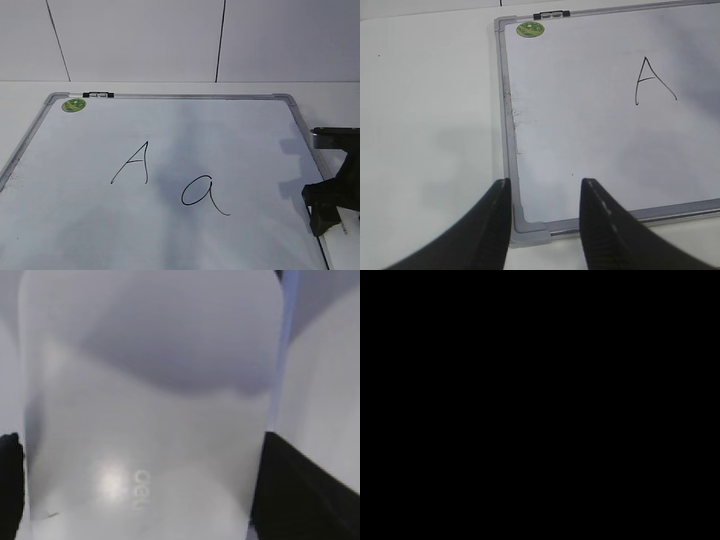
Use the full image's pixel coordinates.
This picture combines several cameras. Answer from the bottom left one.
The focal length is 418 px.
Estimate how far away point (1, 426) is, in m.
0.152
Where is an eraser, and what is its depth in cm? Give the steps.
Pixel: (146, 404)
Edge pixels: (27, 413), (267, 413)
Size in pixels = 267 - 27 = 240 px
Physical size ~ 6.1 cm
Depth = focal length * physical size / size in pixels = 418 * 6.1 / 240 = 10.6 cm
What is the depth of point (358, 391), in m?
0.151
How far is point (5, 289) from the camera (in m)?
0.131
